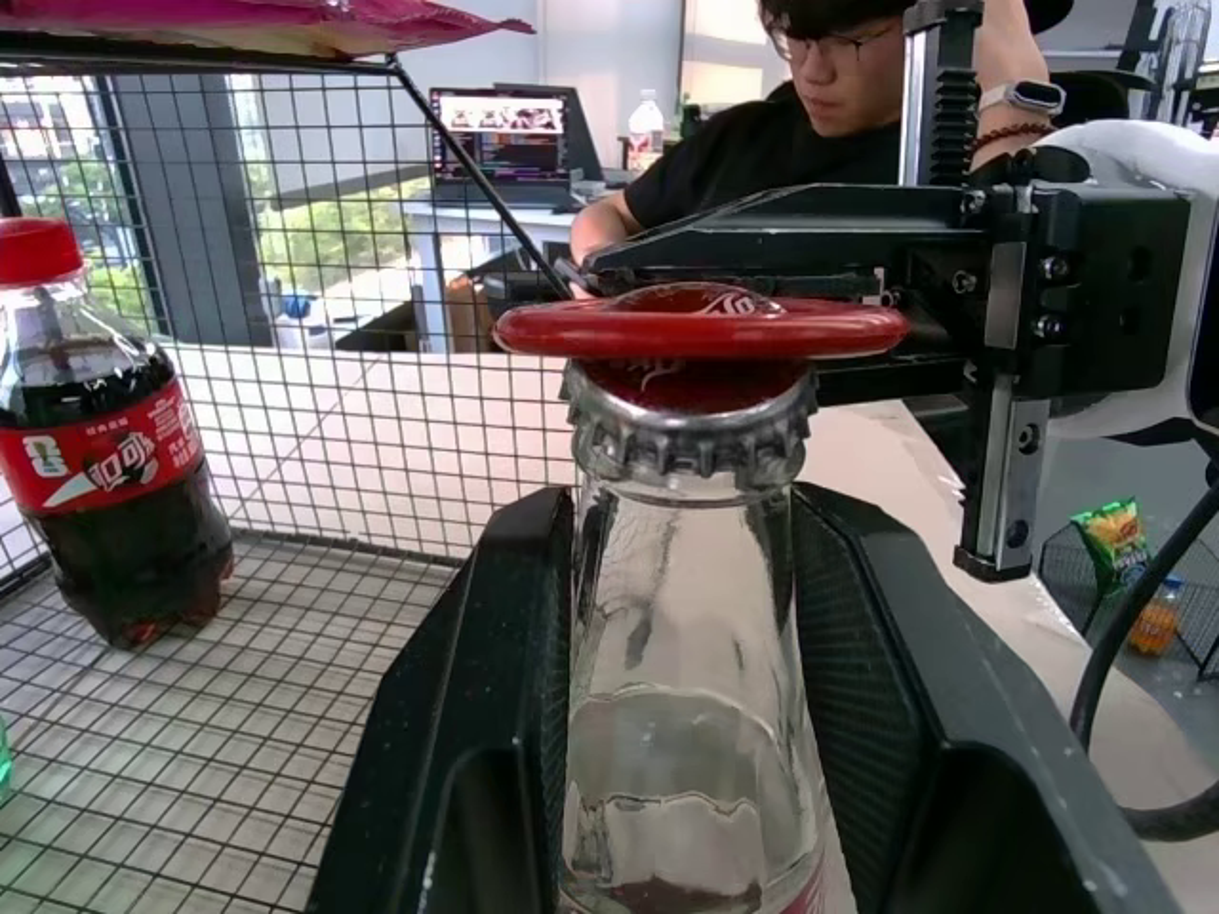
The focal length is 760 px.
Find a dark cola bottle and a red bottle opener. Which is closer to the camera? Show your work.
Dark cola bottle: pixel (101, 448), depth: about 24.6 cm
Red bottle opener: pixel (703, 330), depth: about 7.5 cm
Depths: 7.5 < 24.6
Closer to the camera: red bottle opener
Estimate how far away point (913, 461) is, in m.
0.46
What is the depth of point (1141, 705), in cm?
26.8
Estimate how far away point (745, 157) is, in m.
0.91
